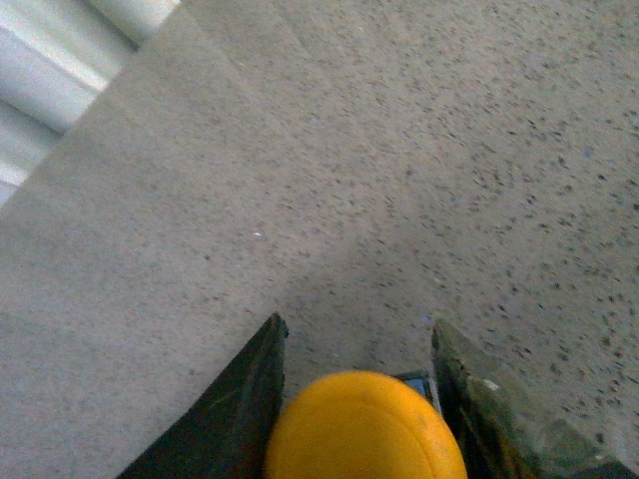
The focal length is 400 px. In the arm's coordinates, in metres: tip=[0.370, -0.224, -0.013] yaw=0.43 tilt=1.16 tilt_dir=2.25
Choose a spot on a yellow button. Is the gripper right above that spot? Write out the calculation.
Yellow button: at (364, 427)
Where the gripper would land: (414, 378)
Offset right in the picture ~ 0.010 m, after correcting for the viewing angle (in raw pixels, the point is left of the landing spot)
Offset up in the picture ~ -0.027 m
Picture right, in the arm's axes = (cos(yaw), sin(yaw)) = (cos(0.43), sin(0.43)) = (0.909, 0.417)
Picture up, in the arm's axes = (-sin(yaw), cos(yaw)) = (-0.417, 0.909)
Move = offset right * picture right + offset up * picture up = 0.010 * (0.909, 0.417) + (-0.027) * (-0.417, 0.909) = (0.020, -0.020) m
Target = tip + move = (0.370, -0.224) + (0.020, -0.020) = (0.390, -0.244) m
Distance to move = sqrt(0.020**2 + (-0.020)**2) = 0.028 m
Lined up (within 0.02 m)? 0.028 >= 0.02, so no
